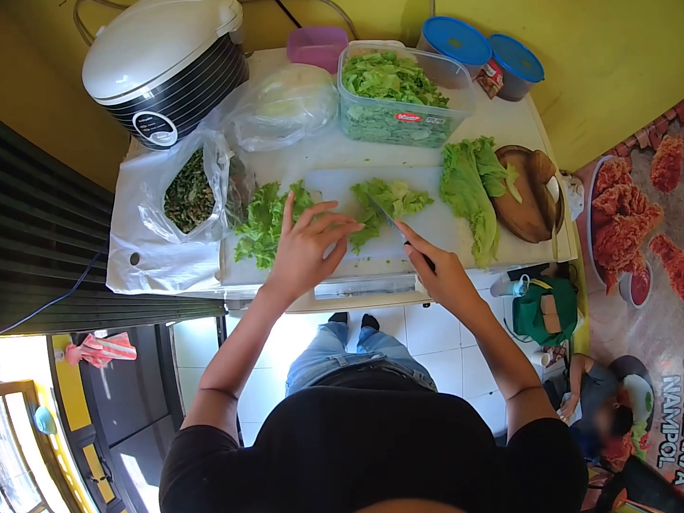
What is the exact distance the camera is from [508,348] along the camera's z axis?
0.34 meters

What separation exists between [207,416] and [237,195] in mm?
305

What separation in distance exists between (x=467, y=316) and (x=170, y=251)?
46.0cm

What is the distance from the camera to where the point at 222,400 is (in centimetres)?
32.7

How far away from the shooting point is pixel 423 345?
1301 mm

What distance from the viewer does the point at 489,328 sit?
13.44 inches

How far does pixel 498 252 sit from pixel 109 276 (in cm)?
68.8

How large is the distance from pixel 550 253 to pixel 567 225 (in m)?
0.10

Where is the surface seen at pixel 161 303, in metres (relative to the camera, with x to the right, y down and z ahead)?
(-0.536, 0.137, 0.728)

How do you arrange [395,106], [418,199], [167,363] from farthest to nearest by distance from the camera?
[167,363] → [418,199] → [395,106]

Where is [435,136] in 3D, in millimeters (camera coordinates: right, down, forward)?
(152, -198, 429)

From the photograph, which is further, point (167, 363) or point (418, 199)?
point (167, 363)

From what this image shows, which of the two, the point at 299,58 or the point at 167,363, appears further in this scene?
the point at 167,363

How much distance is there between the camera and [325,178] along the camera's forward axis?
1.482ft

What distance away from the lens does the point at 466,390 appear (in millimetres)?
1273

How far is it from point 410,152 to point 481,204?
0.15m

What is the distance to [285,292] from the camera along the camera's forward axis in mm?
357

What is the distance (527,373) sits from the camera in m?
0.33

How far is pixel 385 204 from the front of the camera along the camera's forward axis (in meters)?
0.43

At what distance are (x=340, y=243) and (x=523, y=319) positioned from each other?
1.32m

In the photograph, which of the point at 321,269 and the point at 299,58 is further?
the point at 299,58

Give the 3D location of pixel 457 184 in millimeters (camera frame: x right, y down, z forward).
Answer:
(191, -121, 445)

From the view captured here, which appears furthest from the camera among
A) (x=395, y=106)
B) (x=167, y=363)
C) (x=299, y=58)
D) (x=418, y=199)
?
(x=167, y=363)
